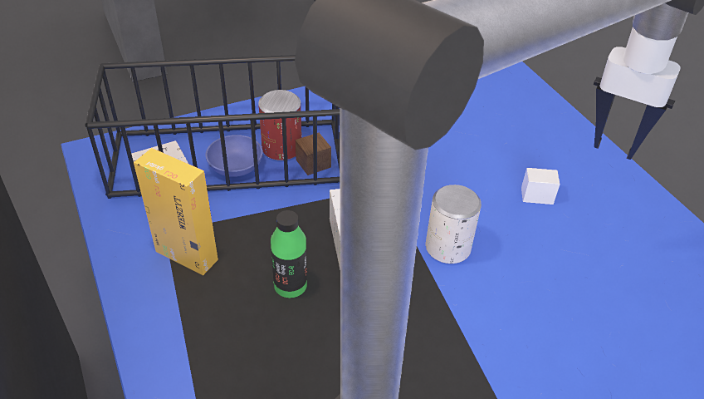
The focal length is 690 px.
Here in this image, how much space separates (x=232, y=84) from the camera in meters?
2.533

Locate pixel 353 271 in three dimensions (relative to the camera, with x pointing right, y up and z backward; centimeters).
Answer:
(0.1, -5.0, -47.7)

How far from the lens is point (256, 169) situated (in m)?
1.178

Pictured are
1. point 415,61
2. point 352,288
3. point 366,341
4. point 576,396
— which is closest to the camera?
point 415,61

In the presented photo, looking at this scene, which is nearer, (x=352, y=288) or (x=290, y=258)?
(x=352, y=288)

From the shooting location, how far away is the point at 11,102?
7.914ft

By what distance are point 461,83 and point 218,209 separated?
2.795ft

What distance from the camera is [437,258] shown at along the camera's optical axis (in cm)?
109.5

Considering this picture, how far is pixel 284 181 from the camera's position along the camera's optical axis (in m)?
1.207

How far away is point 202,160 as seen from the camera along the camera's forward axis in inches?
49.51

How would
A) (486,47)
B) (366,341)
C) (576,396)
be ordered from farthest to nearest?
(576,396), (366,341), (486,47)

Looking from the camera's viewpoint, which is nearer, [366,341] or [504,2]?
[504,2]

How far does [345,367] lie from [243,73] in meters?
2.137

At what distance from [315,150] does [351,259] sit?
707mm

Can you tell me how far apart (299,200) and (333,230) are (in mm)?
105

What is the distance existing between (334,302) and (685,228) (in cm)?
61.6

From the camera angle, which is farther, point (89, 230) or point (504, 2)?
point (89, 230)

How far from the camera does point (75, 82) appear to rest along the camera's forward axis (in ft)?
8.232

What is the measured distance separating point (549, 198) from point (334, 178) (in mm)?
375

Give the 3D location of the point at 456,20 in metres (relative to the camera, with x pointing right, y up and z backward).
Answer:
(0.053, 0.091, -0.350)

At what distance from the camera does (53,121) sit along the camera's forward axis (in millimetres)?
2344

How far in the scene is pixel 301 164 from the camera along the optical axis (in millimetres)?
1246

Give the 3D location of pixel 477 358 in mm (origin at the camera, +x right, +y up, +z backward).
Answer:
(178, -224, -975)
